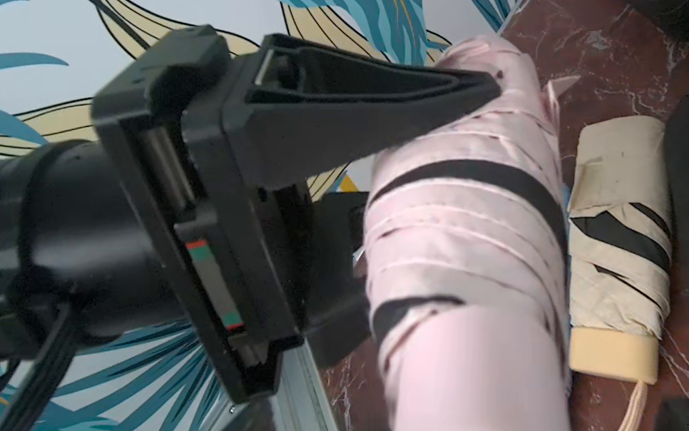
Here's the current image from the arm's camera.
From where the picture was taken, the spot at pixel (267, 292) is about 0.146 m away.
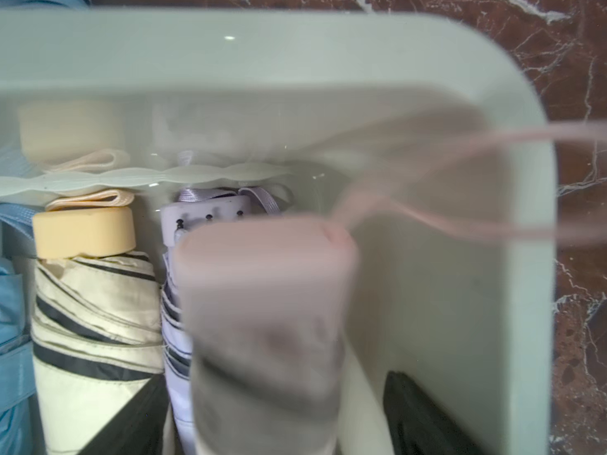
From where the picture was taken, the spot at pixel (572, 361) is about 0.273 m away.
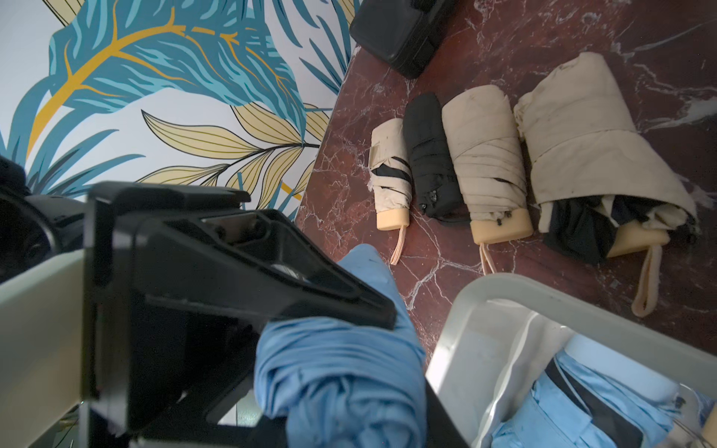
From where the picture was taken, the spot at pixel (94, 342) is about 0.083 m away.
